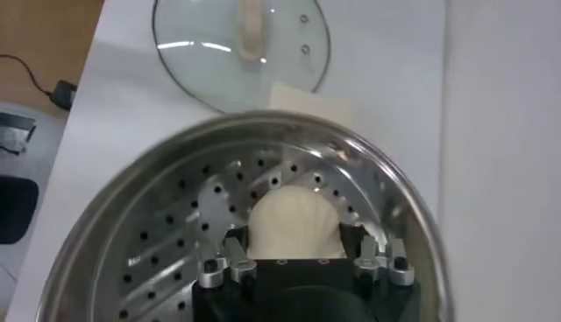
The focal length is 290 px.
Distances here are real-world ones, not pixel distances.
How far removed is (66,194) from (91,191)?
30 mm

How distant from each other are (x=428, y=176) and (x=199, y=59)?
0.41 metres

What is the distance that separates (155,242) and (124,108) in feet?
0.79

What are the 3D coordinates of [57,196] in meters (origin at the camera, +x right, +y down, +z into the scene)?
(-0.291, 0.041, 0.370)

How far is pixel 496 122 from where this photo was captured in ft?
1.41

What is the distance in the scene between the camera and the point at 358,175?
0.27 metres

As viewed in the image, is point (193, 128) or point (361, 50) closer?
point (193, 128)

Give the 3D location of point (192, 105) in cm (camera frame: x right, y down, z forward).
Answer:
(-13.5, -8.7, 42.9)

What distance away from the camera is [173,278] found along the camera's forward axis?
25.2 centimetres

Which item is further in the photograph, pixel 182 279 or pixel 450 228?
pixel 450 228

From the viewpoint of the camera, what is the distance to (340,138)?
0.24m

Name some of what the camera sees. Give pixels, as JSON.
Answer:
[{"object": "cream-white baozi", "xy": [294, 223]}]

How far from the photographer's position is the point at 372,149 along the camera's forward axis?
9.59 inches

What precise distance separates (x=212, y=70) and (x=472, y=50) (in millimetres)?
443

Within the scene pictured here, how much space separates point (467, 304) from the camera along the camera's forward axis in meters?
0.42

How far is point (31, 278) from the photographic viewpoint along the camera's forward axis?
349mm

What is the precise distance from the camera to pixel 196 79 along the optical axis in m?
0.44
